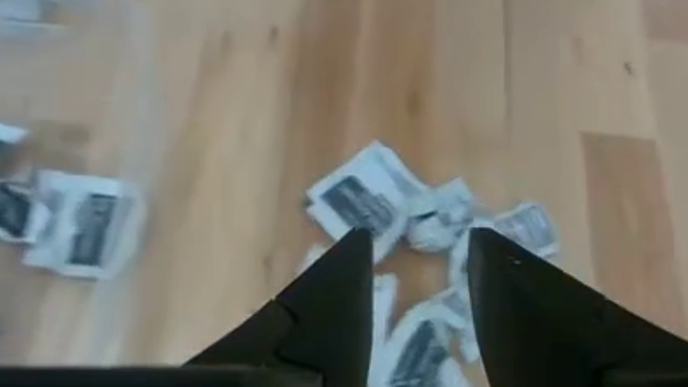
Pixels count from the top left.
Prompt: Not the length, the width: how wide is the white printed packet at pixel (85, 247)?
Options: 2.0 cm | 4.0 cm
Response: 4.0 cm

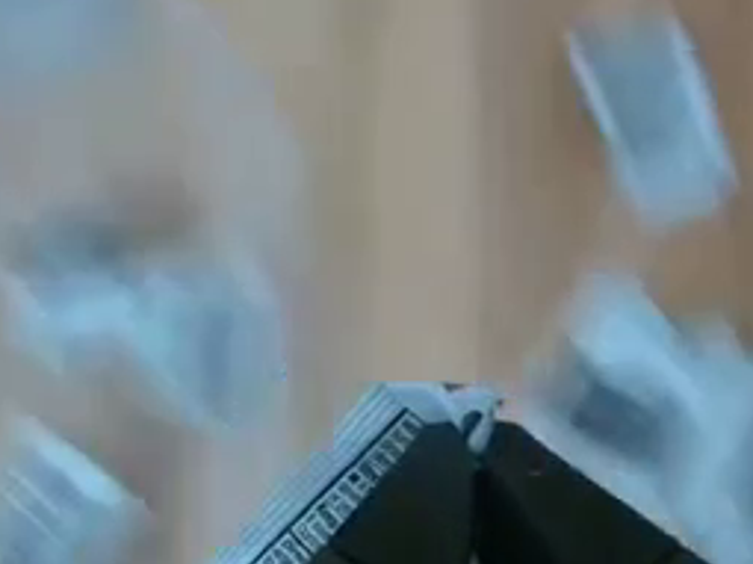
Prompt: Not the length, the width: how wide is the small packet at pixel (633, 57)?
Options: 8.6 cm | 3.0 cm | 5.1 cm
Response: 3.0 cm

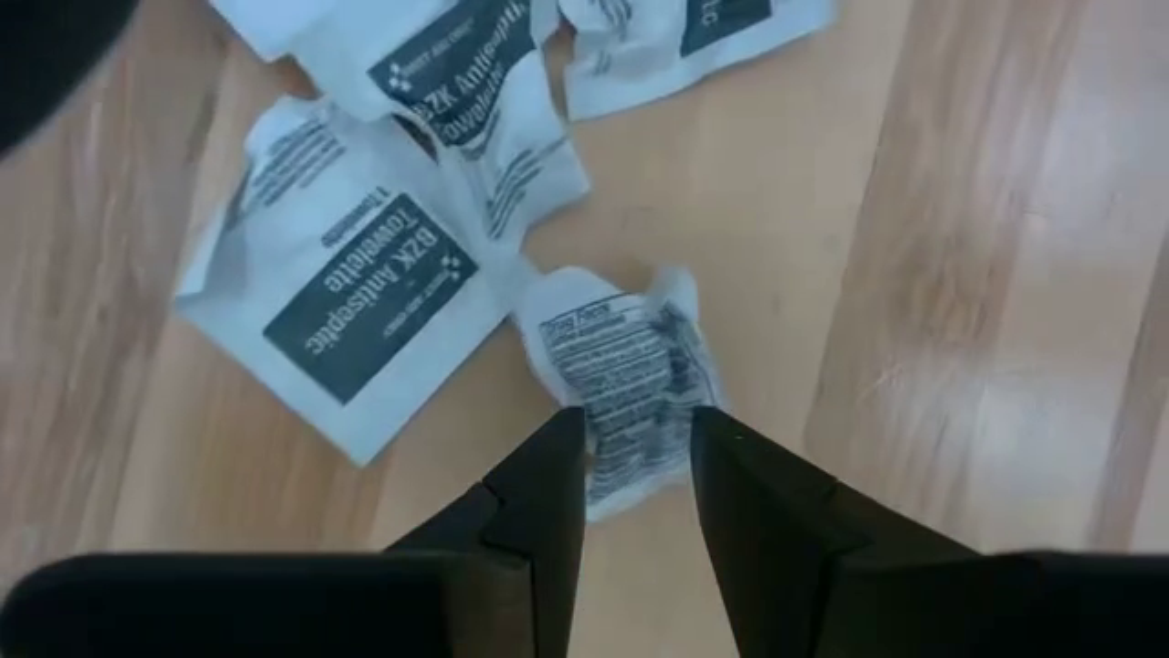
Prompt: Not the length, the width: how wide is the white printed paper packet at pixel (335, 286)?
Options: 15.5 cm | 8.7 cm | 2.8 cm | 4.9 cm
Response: 4.9 cm

